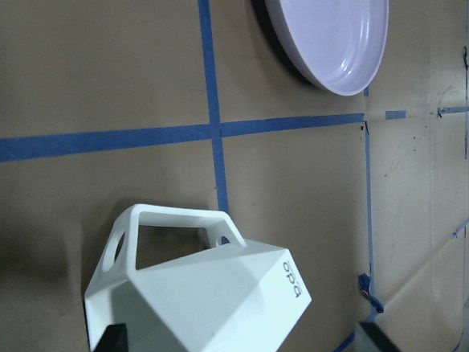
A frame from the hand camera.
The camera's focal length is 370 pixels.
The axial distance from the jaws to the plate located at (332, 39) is 20cm.
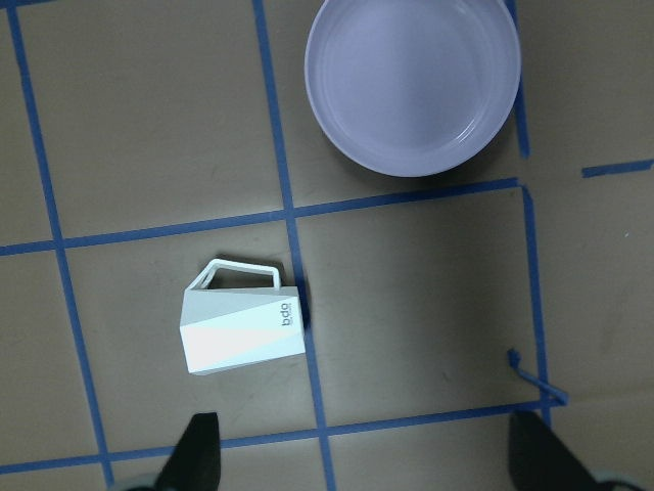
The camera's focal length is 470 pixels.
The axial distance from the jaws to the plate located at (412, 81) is 32cm.
